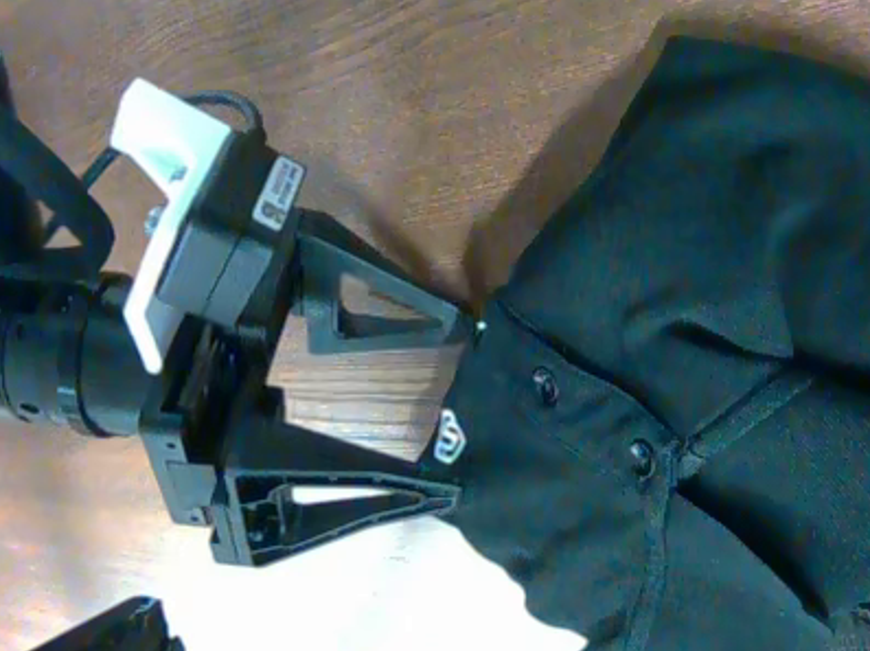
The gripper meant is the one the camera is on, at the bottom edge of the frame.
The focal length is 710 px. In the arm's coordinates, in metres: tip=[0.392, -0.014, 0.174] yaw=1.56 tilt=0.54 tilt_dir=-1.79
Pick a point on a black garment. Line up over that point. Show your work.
Black garment: pixel (798, 424)
Going straight down, the gripper lands at: (741, 372)
Error right in the image ≈ 0.017 m
Error up in the image ≈ -0.012 m
Image right, in the arm's axes = (cos(yaw), sin(yaw)) = (cos(1.56), sin(1.56)) = (0.011, 1.000)
Image up, in the arm's axes = (-sin(yaw), cos(yaw)) = (-1.000, 0.011)
Move = error right * image right + error up * image up = 0.017 * (0.011, 1.000) + (-0.012) * (-1.000, 0.011) = (0.012, 0.017) m
Target = tip + move = (0.392, -0.014) + (0.012, 0.017) = (0.404, 0.003) m
Distance to move = sqrt(0.012^2 + 0.017^2) = 0.021 m
Lined up to begin with (within 0.02 m)? 0.021 >= 0.02, so no
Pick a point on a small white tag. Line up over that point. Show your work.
Small white tag: pixel (285, 174)
Going straight down, the gripper lands at: (741, 372)
Error right in the image ≈ -0.123 m
Error up in the image ≈ 0.053 m
Image right, in the arm's axes = (cos(yaw), sin(yaw)) = (cos(1.56), sin(1.56)) = (0.011, 1.000)
Image up, in the arm's axes = (-sin(yaw), cos(yaw)) = (-1.000, 0.011)
Move = error right * image right + error up * image up = -0.123 * (0.011, 1.000) + 0.053 * (-1.000, 0.011) = (-0.054, -0.122) m
Target = tip + move = (0.392, -0.014) + (-0.054, -0.122) = (0.338, -0.136) m
Distance to move = sqrt((-0.054)^2 + (-0.122)^2) = 0.133 m
Lined up to begin with (within 0.02 m)? 0.133 >= 0.02, so no
